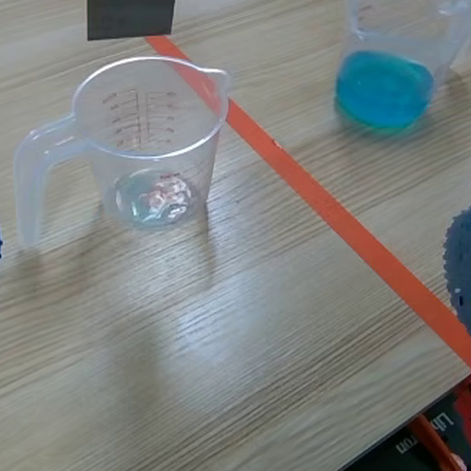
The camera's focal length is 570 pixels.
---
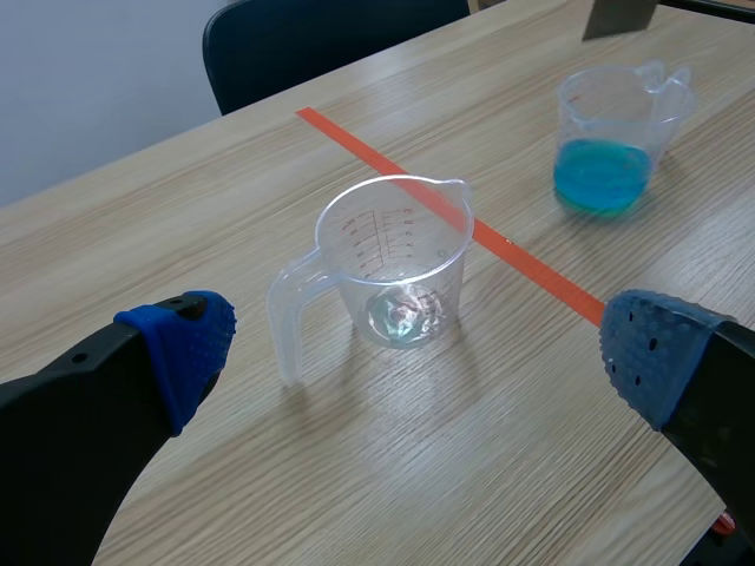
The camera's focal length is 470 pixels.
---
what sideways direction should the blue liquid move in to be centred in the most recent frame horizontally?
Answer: Left
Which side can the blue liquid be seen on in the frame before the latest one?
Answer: Right
